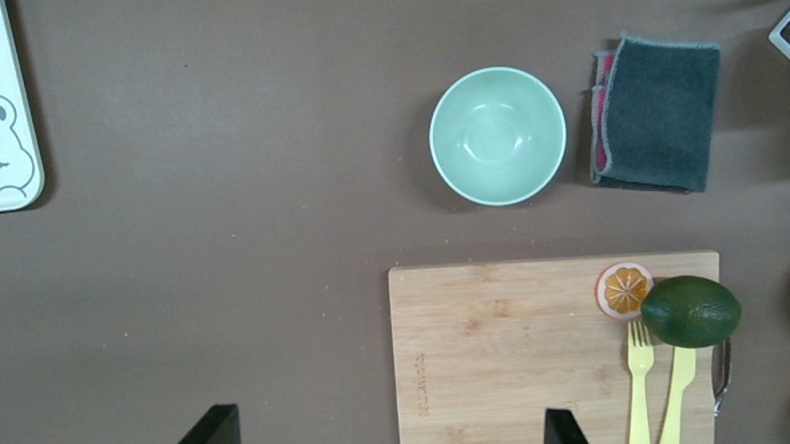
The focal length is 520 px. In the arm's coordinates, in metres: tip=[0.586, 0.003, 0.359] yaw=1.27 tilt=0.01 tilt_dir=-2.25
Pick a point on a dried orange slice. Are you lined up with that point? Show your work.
Dried orange slice: pixel (624, 282)
Going straight down, the gripper lands at: (420, 251)
Offset right in the picture ≈ 0.201 m
Offset up in the picture ≈ -0.031 m
Picture right, in the arm's axes = (cos(yaw), sin(yaw)) = (cos(1.27), sin(1.27)) = (0.296, 0.955)
Picture up, in the arm's axes = (-sin(yaw), cos(yaw)) = (-0.955, 0.296)
Move = offset right × picture right + offset up × picture up = 0.201 × (0.296, 0.955) + (-0.031) × (-0.955, 0.296) = (0.089, 0.183) m
Target = tip + move = (0.586, 0.003) + (0.089, 0.183) = (0.675, 0.186) m
Distance to move = √(0.089² + 0.183²) = 0.203 m
Lined up (within 0.02 m)? 0.203 ≥ 0.02, so no
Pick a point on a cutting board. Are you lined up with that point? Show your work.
Cutting board: pixel (500, 343)
Going straight down, the gripper lands at: (420, 251)
Offset right in the picture ≈ 0.080 m
Offset up in the picture ≈ -0.092 m
Picture right, in the arm's axes = (cos(yaw), sin(yaw)) = (cos(1.27), sin(1.27)) = (0.296, 0.955)
Picture up, in the arm's axes = (-sin(yaw), cos(yaw)) = (-0.955, 0.296)
Move = offset right × picture right + offset up × picture up = 0.080 × (0.296, 0.955) + (-0.092) × (-0.955, 0.296) = (0.112, 0.049) m
Target = tip + move = (0.586, 0.003) + (0.112, 0.049) = (0.698, 0.052) m
Distance to move = √(0.112² + 0.049²) = 0.122 m
Lined up (within 0.02 m)? 0.122 ≥ 0.02, so no
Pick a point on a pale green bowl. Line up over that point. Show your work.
Pale green bowl: pixel (497, 123)
Going straight down, the gripper lands at: (420, 251)
Offset right in the picture ≈ 0.076 m
Offset up in the picture ≈ 0.124 m
Picture right, in the arm's axes = (cos(yaw), sin(yaw)) = (cos(1.27), sin(1.27)) = (0.296, 0.955)
Picture up, in the arm's axes = (-sin(yaw), cos(yaw)) = (-0.955, 0.296)
Move = offset right × picture right + offset up × picture up = 0.076 × (0.296, 0.955) + 0.124 × (-0.955, 0.296) = (-0.096, 0.109) m
Target = tip + move = (0.586, 0.003) + (-0.096, 0.109) = (0.490, 0.112) m
Distance to move = √((-0.096)² + 0.109²) = 0.145 m
Lined up before the move (within 0.02 m)? 0.145 ≥ 0.02, so no
